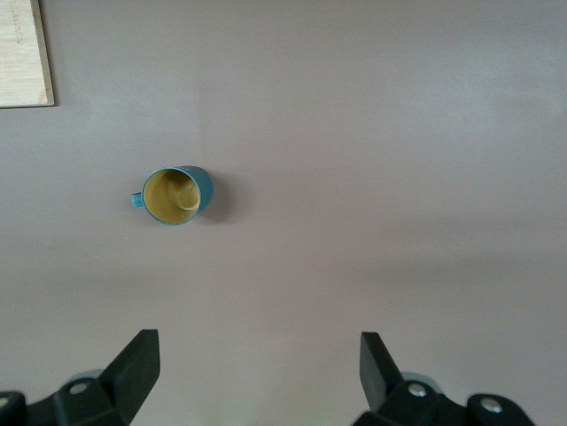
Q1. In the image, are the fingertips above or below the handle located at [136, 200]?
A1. below

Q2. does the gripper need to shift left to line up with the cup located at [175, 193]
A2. yes

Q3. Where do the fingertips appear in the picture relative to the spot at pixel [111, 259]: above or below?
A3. below

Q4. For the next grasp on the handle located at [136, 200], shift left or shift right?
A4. left

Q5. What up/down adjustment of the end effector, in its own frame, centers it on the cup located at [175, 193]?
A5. up by 4.8 centimeters

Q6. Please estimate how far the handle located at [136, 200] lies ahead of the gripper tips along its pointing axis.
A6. ~33.3 centimeters

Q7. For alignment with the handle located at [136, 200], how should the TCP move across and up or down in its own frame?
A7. left by 19.8 centimeters and up by 4.2 centimeters

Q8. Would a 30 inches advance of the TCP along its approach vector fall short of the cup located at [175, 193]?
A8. no

